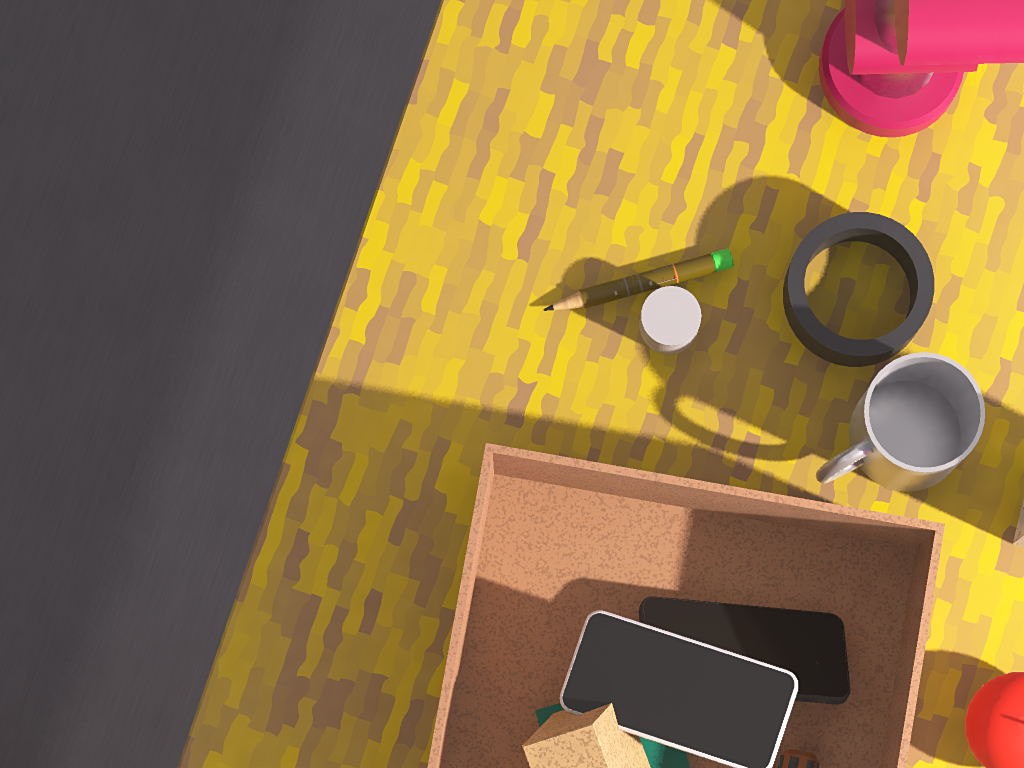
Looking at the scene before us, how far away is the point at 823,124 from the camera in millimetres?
2469

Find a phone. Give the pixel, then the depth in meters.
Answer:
[680,691], 2.336 meters

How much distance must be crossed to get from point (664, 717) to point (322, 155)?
3.417 ft

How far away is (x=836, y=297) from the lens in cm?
245.2

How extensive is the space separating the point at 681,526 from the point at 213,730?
34.4 cm

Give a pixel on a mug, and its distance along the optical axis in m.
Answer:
(912,424), 2.435 m

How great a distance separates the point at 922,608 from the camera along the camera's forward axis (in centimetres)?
230.4

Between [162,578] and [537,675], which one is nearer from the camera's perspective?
[537,675]

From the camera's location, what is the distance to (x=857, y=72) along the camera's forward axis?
7.610ft

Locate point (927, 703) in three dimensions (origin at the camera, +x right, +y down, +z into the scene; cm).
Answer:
(27.9, 21.5, 241.2)

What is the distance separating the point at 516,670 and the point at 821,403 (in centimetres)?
27.6

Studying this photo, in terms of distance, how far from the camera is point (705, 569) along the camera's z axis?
2.422 metres

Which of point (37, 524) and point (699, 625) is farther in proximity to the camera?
point (37, 524)

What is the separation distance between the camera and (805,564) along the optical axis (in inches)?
95.37

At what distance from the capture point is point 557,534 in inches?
95.50

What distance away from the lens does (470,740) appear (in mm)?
2406

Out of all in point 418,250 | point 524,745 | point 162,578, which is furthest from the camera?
point 162,578

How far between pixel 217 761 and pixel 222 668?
0.205ft

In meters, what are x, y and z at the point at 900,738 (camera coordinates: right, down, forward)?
(0.249, 0.227, 2.299)
